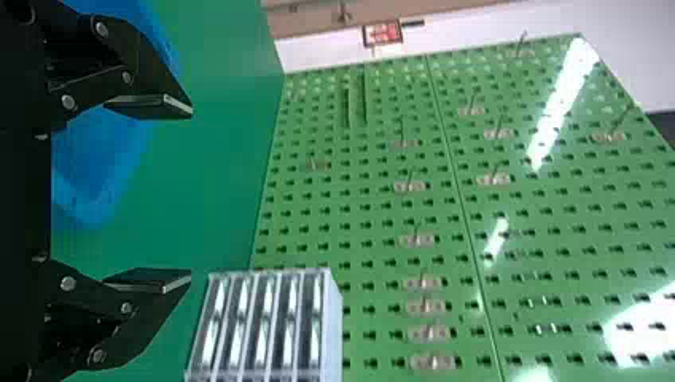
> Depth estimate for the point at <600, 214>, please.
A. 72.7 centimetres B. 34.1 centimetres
A
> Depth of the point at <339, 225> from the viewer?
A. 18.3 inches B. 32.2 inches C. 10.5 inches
B
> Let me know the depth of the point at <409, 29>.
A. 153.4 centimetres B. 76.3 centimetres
A
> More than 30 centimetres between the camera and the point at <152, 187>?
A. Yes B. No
A
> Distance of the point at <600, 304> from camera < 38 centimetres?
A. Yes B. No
B
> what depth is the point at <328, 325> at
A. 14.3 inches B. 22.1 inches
B
